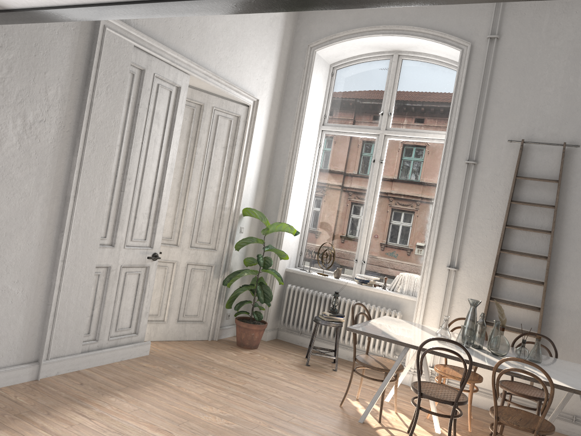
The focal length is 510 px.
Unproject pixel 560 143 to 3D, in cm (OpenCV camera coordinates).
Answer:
(270, -75, 508)

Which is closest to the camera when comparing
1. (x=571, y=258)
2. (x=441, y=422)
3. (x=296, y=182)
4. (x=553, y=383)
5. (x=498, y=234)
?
(x=553, y=383)

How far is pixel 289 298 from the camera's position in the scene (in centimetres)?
643

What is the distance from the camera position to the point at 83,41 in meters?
3.90

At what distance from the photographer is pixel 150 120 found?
4683mm

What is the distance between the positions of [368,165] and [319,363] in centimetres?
255

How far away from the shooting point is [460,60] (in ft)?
18.3

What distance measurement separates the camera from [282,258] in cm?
627

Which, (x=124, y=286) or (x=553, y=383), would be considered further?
(x=124, y=286)

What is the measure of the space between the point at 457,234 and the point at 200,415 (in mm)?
3265

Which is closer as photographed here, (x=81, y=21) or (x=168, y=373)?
(x=81, y=21)

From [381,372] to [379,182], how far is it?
7.62 ft

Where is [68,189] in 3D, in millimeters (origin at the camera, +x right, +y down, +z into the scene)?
(-1735, -221, 3959)

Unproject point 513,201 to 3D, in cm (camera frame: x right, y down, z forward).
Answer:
(229, -17, 519)

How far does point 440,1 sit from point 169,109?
137 inches

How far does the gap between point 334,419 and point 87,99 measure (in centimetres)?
326

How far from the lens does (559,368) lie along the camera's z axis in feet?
13.1

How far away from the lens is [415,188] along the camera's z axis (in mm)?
6228

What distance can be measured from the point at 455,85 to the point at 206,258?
11.2 feet

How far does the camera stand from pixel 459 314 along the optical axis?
538cm

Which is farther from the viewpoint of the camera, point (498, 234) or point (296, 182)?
point (296, 182)

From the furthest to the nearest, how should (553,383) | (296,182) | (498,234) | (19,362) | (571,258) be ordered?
(296,182)
(498,234)
(571,258)
(19,362)
(553,383)

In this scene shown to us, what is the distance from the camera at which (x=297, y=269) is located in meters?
6.74
